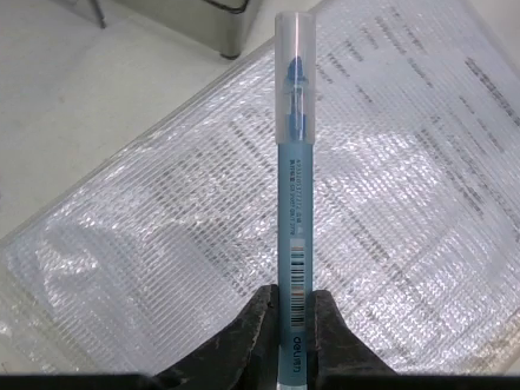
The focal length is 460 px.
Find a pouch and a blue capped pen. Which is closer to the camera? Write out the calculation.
Pouch: pixel (440, 185), depth ≈ 28.1 cm
Blue capped pen: pixel (295, 163), depth ≈ 13.6 cm
Compare the depths: 13.6 < 28.1
Answer: blue capped pen
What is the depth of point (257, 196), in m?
0.257
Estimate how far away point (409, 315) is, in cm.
27.0
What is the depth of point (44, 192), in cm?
23.5
